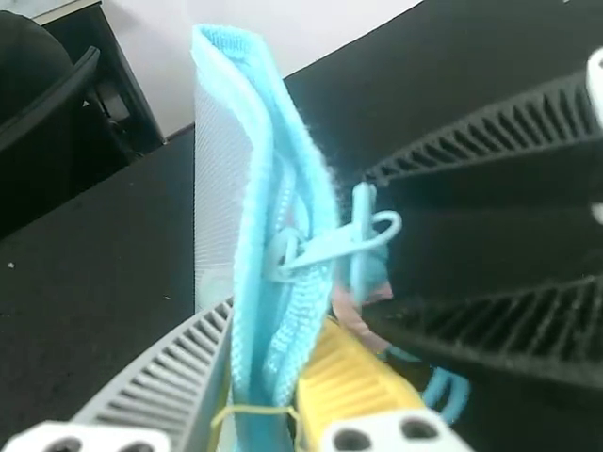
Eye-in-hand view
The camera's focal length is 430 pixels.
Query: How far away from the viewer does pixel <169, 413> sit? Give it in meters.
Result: 0.080 m
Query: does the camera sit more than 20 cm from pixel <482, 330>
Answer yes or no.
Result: no
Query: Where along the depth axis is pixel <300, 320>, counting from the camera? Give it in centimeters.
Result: 9.1 cm
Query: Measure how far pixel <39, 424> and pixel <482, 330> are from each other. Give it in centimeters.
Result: 28.1 cm
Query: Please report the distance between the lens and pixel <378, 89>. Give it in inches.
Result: 16.0 in
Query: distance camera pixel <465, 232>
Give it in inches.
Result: 11.3 in
